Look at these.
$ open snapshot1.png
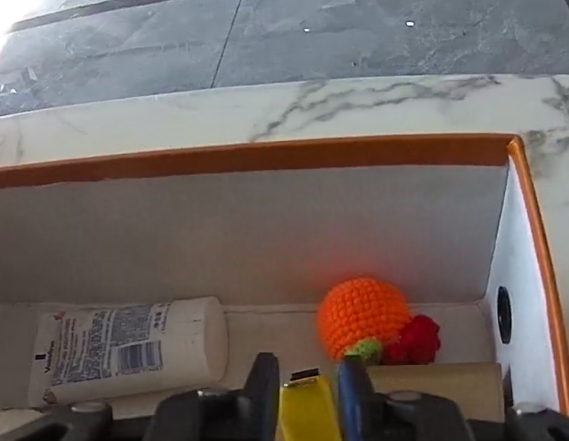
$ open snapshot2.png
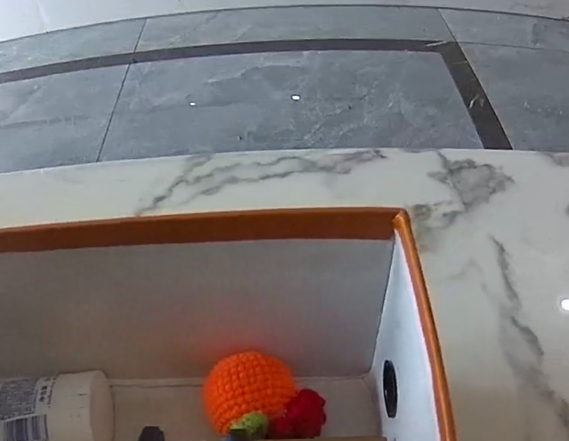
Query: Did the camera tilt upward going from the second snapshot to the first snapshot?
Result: no
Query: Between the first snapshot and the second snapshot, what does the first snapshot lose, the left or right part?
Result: right
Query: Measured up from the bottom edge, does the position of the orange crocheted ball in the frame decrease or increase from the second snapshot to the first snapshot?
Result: increase
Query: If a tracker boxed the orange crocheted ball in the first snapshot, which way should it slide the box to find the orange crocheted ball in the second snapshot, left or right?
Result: left
